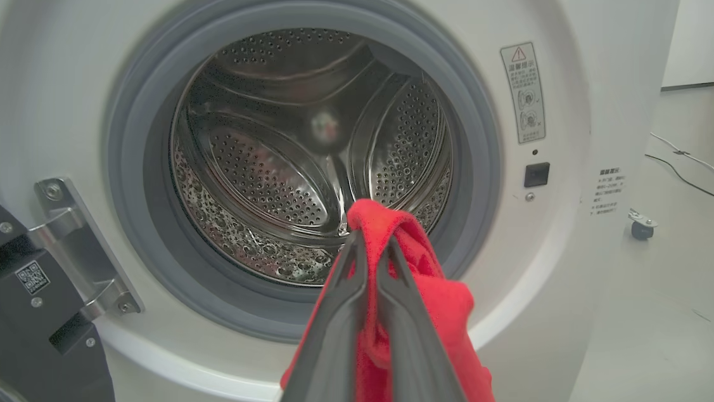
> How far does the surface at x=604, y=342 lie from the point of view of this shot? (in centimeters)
It's roughly 58.0 centimeters from the lens.
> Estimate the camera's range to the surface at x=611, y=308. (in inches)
Approximately 25.6 inches.
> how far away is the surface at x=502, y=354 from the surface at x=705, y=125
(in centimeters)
Roughly 238.8 centimeters in a straight line.
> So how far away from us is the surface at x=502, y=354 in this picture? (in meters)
Estimated at 0.326 meters.
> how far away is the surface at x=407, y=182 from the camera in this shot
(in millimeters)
Its depth is about 616 millimeters.
